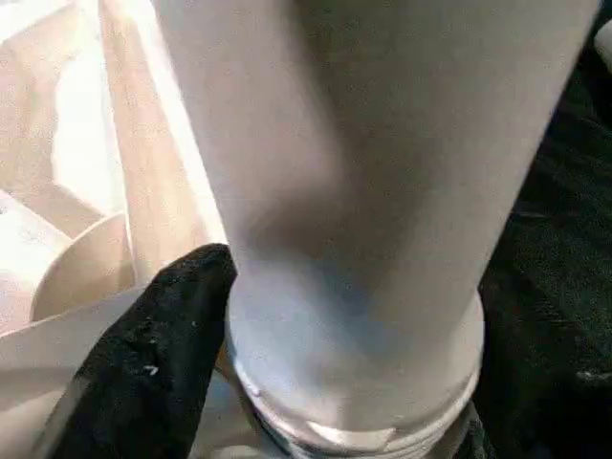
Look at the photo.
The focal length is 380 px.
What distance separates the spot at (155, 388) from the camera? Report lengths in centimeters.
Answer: It's about 6 cm away.
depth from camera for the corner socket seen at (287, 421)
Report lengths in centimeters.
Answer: About 7 cm from the camera.
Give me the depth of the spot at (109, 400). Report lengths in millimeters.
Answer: I'd estimate 59 mm.
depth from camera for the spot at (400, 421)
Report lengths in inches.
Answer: It's 3 in away.
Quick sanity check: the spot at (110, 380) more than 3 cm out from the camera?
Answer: yes
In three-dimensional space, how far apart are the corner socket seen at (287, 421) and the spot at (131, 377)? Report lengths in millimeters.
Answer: About 29 mm, straight-line.
